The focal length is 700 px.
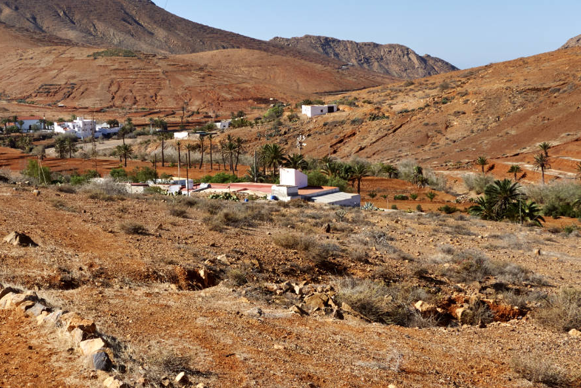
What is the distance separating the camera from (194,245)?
15099 mm

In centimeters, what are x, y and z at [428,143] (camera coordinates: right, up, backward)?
(1294, 471, -7010)

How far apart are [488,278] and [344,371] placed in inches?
315

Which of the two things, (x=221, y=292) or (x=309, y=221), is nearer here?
(x=221, y=292)

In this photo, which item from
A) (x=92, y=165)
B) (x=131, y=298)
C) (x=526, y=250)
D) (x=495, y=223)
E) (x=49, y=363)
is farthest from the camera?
(x=92, y=165)

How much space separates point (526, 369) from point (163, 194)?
19.4 m

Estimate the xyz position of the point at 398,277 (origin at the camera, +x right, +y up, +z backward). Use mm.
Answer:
(2204, -1755, -15061)

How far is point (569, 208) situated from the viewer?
41.2 metres

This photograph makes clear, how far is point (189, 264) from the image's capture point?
13272mm

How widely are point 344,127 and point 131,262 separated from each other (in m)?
67.0

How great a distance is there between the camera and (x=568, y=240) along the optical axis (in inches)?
1002

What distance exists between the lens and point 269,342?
8863 mm

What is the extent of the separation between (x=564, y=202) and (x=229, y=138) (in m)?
34.6

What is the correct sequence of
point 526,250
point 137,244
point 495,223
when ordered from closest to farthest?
point 137,244, point 526,250, point 495,223

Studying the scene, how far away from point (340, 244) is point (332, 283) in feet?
10.6

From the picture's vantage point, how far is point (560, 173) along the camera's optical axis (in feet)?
178

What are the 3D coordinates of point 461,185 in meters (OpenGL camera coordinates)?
(11.88, 0.50, -51.98)

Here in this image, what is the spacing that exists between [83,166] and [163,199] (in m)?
37.9

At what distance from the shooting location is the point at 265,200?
102 ft

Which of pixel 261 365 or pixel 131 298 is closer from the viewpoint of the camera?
pixel 261 365

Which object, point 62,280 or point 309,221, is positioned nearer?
point 62,280

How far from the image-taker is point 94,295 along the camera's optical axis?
989cm

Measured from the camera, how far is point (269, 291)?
12.4 metres
